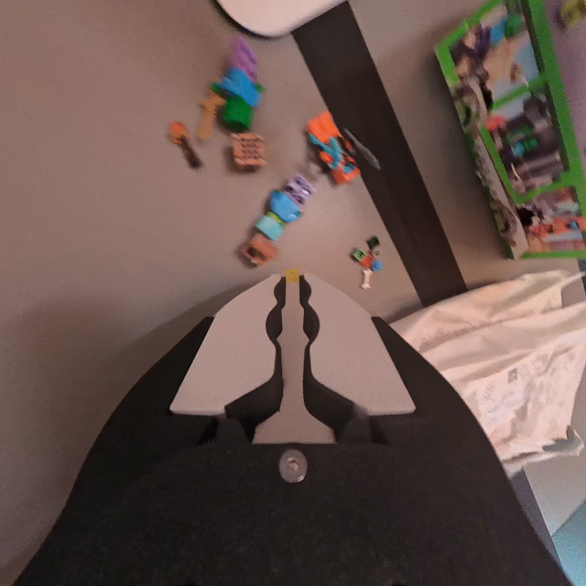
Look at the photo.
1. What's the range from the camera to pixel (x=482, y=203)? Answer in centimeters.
About 21.7 centimeters from the camera.
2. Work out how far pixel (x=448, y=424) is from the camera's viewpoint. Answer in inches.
Estimated at 2.4 inches.
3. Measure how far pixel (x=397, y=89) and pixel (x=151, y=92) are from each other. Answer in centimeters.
The distance is about 16.7 centimeters.
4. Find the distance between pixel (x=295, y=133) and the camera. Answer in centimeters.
About 16.6 centimeters.
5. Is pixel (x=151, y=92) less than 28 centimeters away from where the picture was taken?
yes
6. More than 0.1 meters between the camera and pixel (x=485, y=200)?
yes
